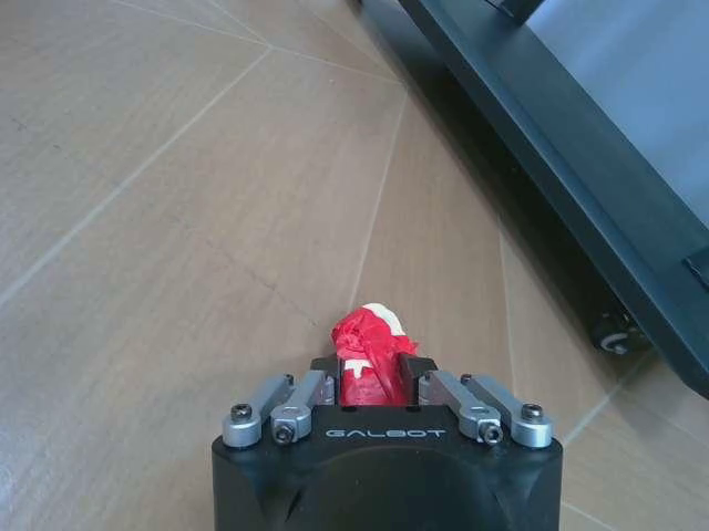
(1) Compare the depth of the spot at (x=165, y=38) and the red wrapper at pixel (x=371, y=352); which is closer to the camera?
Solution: Pretty sure it's the red wrapper at pixel (x=371, y=352).
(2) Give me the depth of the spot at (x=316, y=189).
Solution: Approximately 12.5 in.
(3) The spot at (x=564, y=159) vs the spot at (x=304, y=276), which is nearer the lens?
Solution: Going with the spot at (x=304, y=276).
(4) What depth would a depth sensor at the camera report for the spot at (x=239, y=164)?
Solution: I'd say 11.3 in.
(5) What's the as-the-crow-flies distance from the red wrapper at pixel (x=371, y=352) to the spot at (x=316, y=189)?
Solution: approx 5.9 in
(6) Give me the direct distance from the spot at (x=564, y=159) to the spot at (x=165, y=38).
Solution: About 14.2 in.
